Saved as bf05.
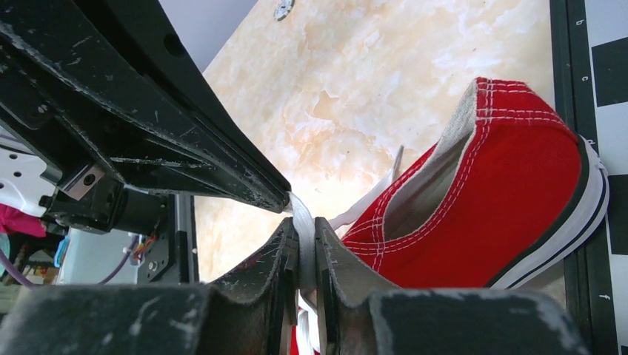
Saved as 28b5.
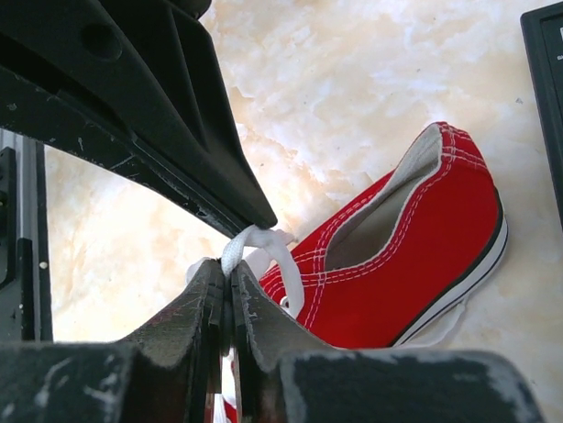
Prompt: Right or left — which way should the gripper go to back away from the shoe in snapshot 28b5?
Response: Left

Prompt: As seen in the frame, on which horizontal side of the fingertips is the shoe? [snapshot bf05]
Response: Right

